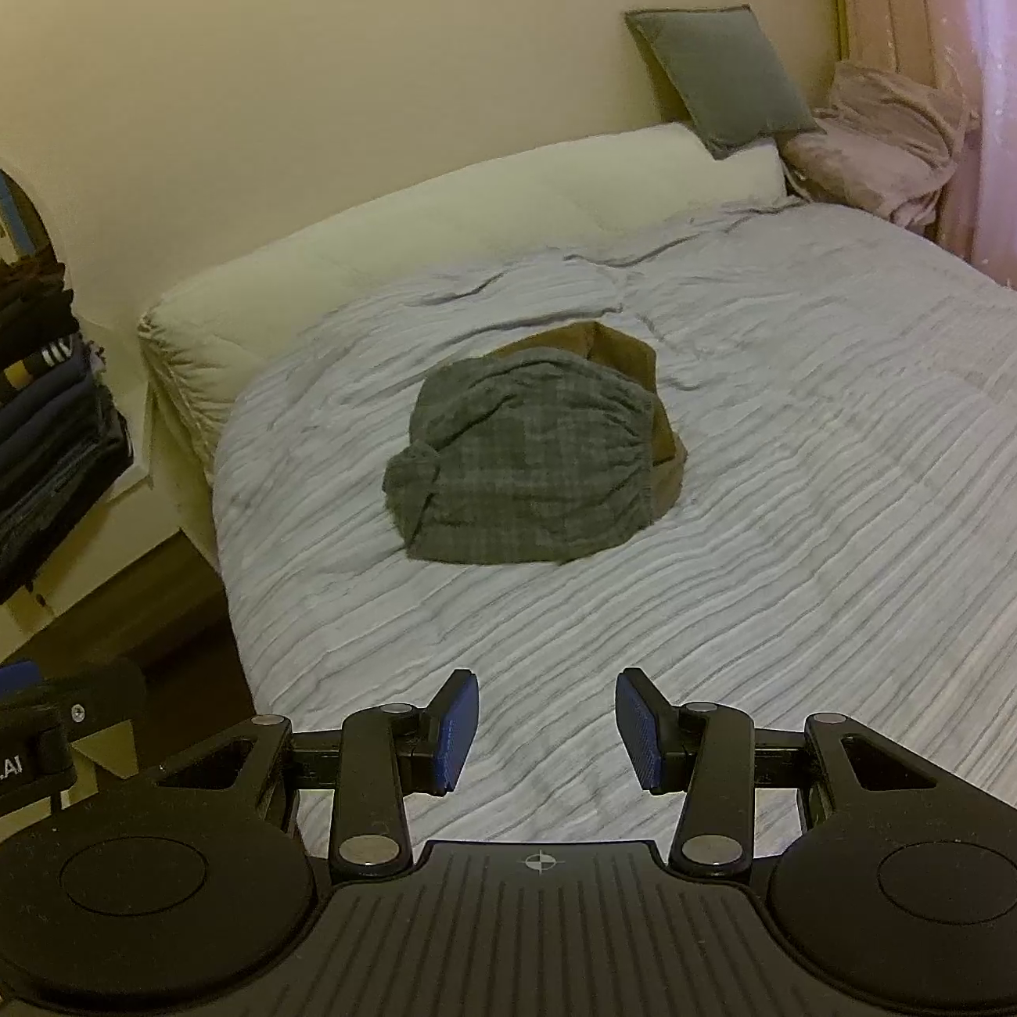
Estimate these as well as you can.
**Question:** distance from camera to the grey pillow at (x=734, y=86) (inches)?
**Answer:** 39.6

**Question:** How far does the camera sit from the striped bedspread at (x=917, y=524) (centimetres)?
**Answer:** 53.5

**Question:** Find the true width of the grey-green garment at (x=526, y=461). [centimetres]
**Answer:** 28.4

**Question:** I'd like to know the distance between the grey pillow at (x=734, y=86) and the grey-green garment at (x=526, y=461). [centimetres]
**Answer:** 116.6

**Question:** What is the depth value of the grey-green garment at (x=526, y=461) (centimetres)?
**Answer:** 59.9

